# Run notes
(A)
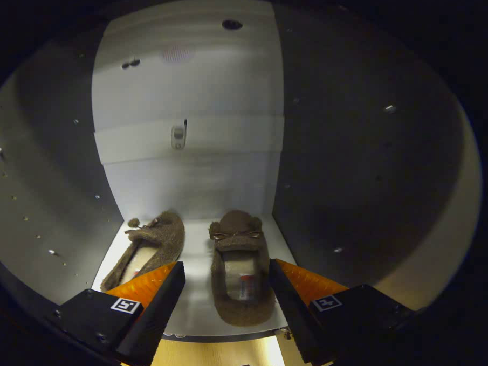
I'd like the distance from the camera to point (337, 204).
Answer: 15.9 cm
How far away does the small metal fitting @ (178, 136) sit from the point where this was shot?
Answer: 26.0 cm
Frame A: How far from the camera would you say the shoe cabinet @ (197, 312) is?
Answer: 16.6 cm
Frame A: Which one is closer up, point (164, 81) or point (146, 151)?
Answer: Point (164, 81)
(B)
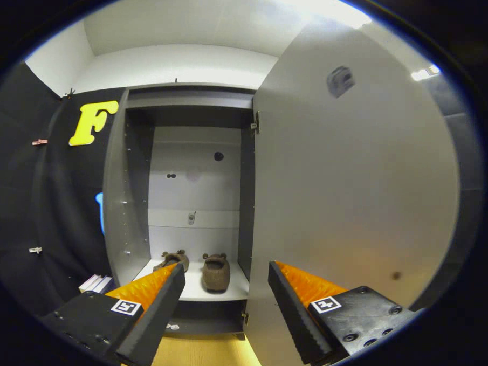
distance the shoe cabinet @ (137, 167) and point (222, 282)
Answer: 47.2 cm
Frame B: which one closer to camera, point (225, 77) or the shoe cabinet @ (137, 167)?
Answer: The shoe cabinet @ (137, 167)
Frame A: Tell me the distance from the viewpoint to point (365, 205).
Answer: 12.1 cm
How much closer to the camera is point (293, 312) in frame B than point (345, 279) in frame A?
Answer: 5.8 cm
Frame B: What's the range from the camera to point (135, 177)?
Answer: 47.4 cm
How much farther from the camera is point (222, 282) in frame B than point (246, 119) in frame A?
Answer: 14.4 cm
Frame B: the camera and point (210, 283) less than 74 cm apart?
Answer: Yes
